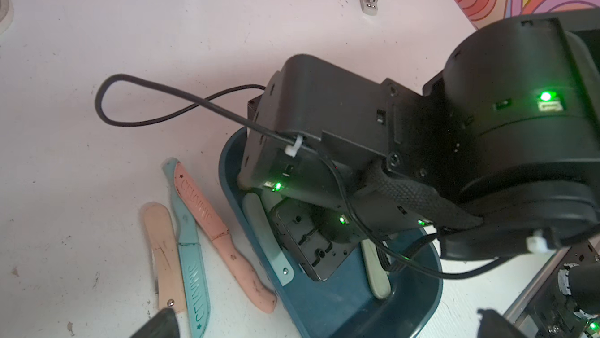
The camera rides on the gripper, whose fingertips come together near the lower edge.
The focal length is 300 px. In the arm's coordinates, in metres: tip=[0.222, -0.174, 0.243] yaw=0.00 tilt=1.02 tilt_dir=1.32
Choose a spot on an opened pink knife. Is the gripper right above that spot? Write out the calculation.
Opened pink knife: at (223, 236)
Spot straight below the gripper: (234, 330)
Gap right in the picture: about -0.022 m
Gap up in the picture: about 0.076 m
Picture right, in the arm's axes = (cos(yaw), sin(yaw)) = (cos(0.00), sin(0.00)) = (1.000, 0.000)
Picture up, in the arm's axes = (-sin(yaw), cos(yaw)) = (0.000, 1.000)
Move = gap right * picture right + gap up * picture up = -0.022 * (1.000, 0.000) + 0.076 * (0.000, 1.000) = (-0.022, 0.076) m
Goal = tip + move = (0.222, -0.174) + (-0.022, 0.076) = (0.200, -0.098) m
Distance to move = sqrt((-0.022)^2 + 0.076^2) = 0.079 m
Lined up (within 0.02 m)? 0.079 >= 0.02, so no
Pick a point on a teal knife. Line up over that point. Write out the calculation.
Teal knife: at (192, 277)
Spot straight below the gripper: (234, 330)
Gap right in the picture: about -0.044 m
Gap up in the picture: about 0.041 m
Picture right, in the arm's axes = (cos(yaw), sin(yaw)) = (cos(0.00), sin(0.00)) = (1.000, 0.000)
Picture up, in the arm's axes = (-sin(yaw), cos(yaw)) = (0.000, 1.000)
Move = gap right * picture right + gap up * picture up = -0.044 * (1.000, 0.000) + 0.041 * (0.000, 1.000) = (-0.044, 0.041) m
Goal = tip + move = (0.222, -0.174) + (-0.044, 0.041) = (0.178, -0.133) m
Distance to move = sqrt((-0.044)^2 + 0.041^2) = 0.060 m
Lined up before the move (within 0.02 m)? 0.060 >= 0.02, so no
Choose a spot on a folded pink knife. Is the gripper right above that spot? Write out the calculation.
Folded pink knife: at (164, 254)
Spot straight below the gripper: (234, 330)
Gap right in the picture: about -0.072 m
Gap up in the picture: about 0.058 m
Picture right, in the arm's axes = (cos(yaw), sin(yaw)) = (cos(0.00), sin(0.00)) = (1.000, 0.000)
Picture up, in the arm's axes = (-sin(yaw), cos(yaw)) = (0.000, 1.000)
Move = gap right * picture right + gap up * picture up = -0.072 * (1.000, 0.000) + 0.058 * (0.000, 1.000) = (-0.072, 0.058) m
Goal = tip + move = (0.222, -0.174) + (-0.072, 0.058) = (0.150, -0.116) m
Distance to move = sqrt((-0.072)^2 + 0.058^2) = 0.092 m
Lined up (within 0.02 m)? 0.092 >= 0.02, so no
